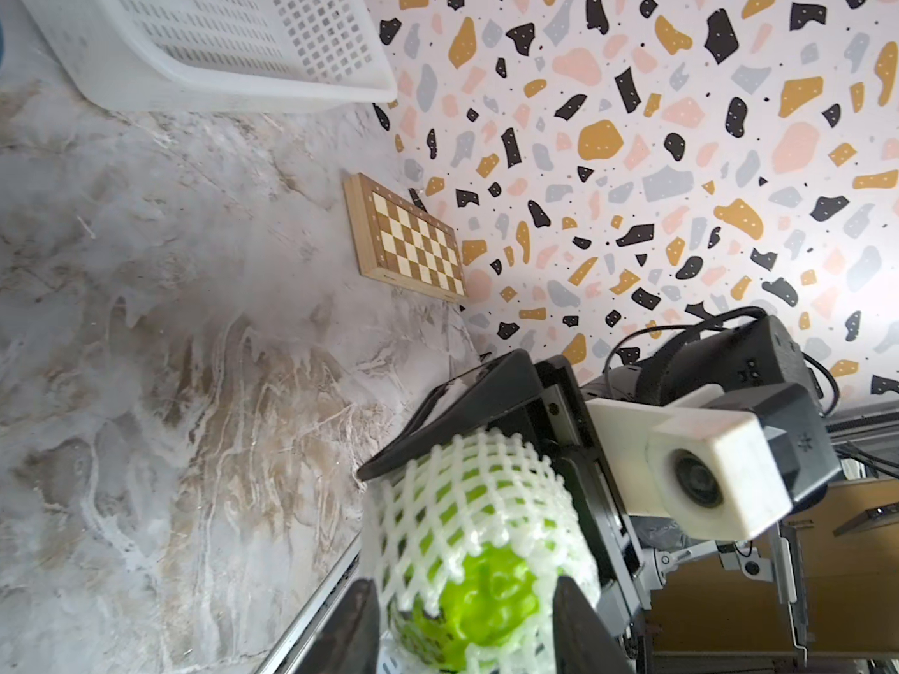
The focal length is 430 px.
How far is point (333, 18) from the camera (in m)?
0.497
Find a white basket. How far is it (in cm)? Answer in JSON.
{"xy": [215, 34], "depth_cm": 42.5}
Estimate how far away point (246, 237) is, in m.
0.398
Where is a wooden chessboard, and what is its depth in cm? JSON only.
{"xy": [406, 244], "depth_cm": 58.9}
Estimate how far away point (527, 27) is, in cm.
62.8
